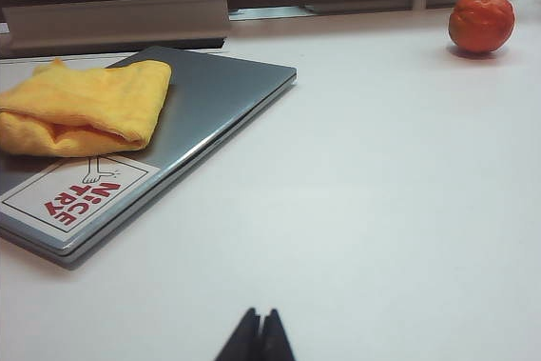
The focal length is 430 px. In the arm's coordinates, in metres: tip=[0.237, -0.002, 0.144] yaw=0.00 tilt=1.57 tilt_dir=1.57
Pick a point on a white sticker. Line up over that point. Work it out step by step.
White sticker: at (73, 193)
Spot straight below the gripper: below the image
Offset right in the image ≈ -0.178 m
Offset up in the image ≈ 0.204 m
Image right, in the arm's axes = (cos(yaw), sin(yaw)) = (cos(0.00), sin(0.00)) = (1.000, 0.000)
Image up, in the arm's axes = (-sin(yaw), cos(yaw)) = (0.000, 1.000)
Move = offset right × image right + offset up × image up = -0.178 × (1.000, 0.000) + 0.204 × (0.000, 1.000) = (-0.178, 0.204) m
Target = tip + move = (0.237, -0.002) + (-0.178, 0.204) = (0.059, 0.202) m
Length of the move = √((-0.178)² + 0.204²) = 0.271 m
Already lined up (within 0.02 m)? 0.271 ≥ 0.02, so no
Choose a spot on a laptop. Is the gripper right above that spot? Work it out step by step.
Laptop: at (208, 99)
Spot straight below the gripper: below the image
Offset right in the image ≈ -0.106 m
Offset up in the image ≈ 0.360 m
Image right, in the arm's axes = (cos(yaw), sin(yaw)) = (cos(0.00), sin(0.00)) = (1.000, 0.000)
Image up, in the arm's axes = (-sin(yaw), cos(yaw)) = (0.000, 1.000)
Move = offset right × image right + offset up × image up = -0.106 × (1.000, 0.000) + 0.360 × (0.000, 1.000) = (-0.106, 0.360) m
Target = tip + move = (0.237, -0.002) + (-0.106, 0.360) = (0.131, 0.358) m
Length of the move = √((-0.106)² + 0.360²) = 0.375 m
Lined up (within 0.02 m)? 0.375 ≥ 0.02, so no
